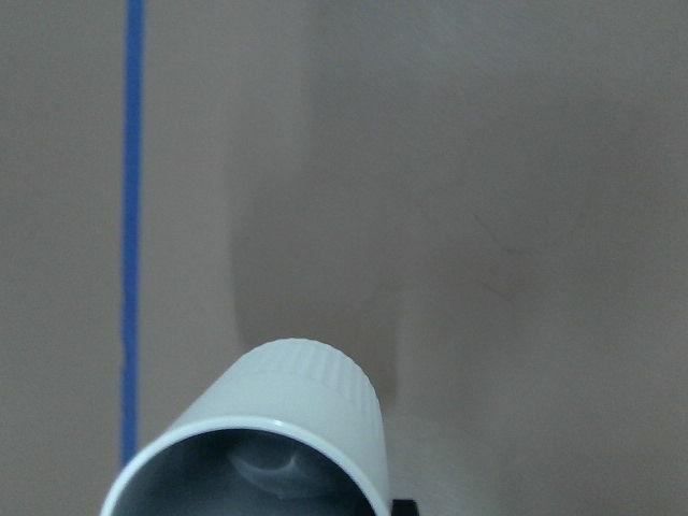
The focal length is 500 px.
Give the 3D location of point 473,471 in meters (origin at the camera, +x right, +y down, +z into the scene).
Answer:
(0.066, 0.110, 0.255)

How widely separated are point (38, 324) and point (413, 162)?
224 mm

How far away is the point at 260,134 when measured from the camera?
246 mm

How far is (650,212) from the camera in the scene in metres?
0.228

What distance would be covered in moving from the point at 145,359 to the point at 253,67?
0.539 ft

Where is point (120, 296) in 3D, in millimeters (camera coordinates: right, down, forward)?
(-121, 21, 268)

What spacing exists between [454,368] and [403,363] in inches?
0.99

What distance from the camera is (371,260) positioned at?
0.248 m

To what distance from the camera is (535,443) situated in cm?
24.8

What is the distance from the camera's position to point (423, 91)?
23.4 cm

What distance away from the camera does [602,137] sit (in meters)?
0.226

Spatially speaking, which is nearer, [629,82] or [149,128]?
[629,82]

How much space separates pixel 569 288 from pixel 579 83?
0.095 meters

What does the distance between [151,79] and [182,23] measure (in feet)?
0.103

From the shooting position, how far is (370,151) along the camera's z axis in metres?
0.241

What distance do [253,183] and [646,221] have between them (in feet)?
0.616

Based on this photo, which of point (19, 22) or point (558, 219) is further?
point (19, 22)

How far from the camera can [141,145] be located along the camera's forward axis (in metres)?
0.255

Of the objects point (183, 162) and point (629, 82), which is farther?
point (183, 162)

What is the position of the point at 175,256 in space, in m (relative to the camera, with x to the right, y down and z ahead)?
(-0.089, 0.000, 0.261)

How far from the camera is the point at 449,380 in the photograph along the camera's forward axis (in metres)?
0.250
